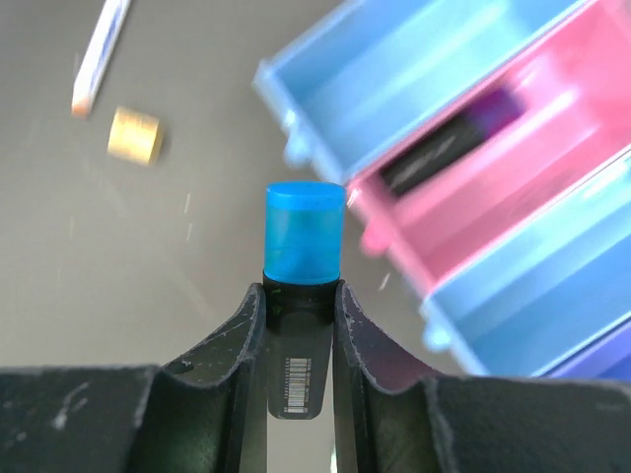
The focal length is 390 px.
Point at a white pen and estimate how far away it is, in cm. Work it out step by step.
Location: (102, 44)
Edge pixels: (85, 51), (108, 60)
Apparent size = √((108 − 85)² + (60 − 51)²) = 25 px
Real size ≈ 1.7 cm
Depth = focal length × real size ÷ apparent size = 390 × 1.7 ÷ 25 = 26.5 cm
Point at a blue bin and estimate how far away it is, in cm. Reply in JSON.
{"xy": [373, 71], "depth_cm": 26.7}
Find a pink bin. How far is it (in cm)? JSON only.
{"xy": [568, 84], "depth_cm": 25.8}
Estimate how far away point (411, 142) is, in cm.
24.5
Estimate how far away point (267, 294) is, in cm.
12.8
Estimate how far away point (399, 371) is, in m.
0.069
